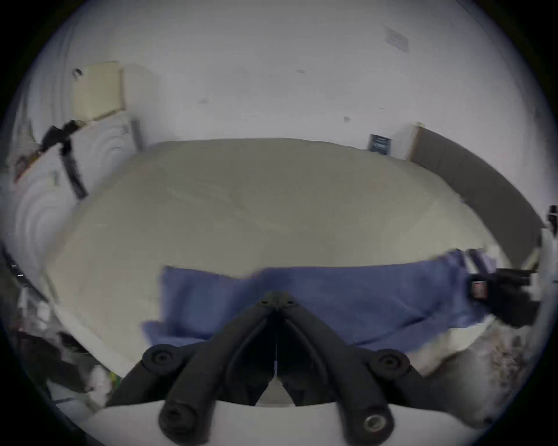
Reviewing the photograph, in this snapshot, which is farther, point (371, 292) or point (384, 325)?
point (371, 292)

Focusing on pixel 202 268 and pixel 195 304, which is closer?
pixel 195 304

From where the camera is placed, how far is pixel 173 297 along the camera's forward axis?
7.97 inches

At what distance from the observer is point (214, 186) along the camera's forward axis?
441 mm

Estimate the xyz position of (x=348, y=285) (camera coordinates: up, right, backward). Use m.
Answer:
(-0.100, 0.110, -0.238)

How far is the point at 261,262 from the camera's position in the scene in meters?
0.271

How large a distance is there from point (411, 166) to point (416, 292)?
1.022 meters

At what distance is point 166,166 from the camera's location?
22.43 inches

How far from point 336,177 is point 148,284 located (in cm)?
59.5

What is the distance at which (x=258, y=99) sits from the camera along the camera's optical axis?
2.795 ft

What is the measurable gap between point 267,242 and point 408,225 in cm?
38.9

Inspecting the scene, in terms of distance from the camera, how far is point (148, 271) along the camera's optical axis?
23.2 centimetres

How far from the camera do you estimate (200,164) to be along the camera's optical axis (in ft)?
1.890

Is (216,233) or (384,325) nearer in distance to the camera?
(384,325)

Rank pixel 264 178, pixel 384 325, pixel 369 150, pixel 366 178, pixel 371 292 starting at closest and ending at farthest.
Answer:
1. pixel 384 325
2. pixel 371 292
3. pixel 264 178
4. pixel 366 178
5. pixel 369 150

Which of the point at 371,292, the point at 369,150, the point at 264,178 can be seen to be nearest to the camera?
the point at 371,292

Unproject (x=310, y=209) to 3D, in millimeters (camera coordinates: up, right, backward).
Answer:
(34, 74, -387)

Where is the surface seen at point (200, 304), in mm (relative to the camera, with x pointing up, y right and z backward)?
(-117, -114, -202)

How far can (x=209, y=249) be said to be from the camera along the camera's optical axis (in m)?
0.284

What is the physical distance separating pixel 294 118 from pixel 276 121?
0.121 m

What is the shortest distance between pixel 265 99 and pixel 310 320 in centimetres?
114.8

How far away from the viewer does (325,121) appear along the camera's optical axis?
3.096 ft

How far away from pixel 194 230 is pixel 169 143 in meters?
1.051
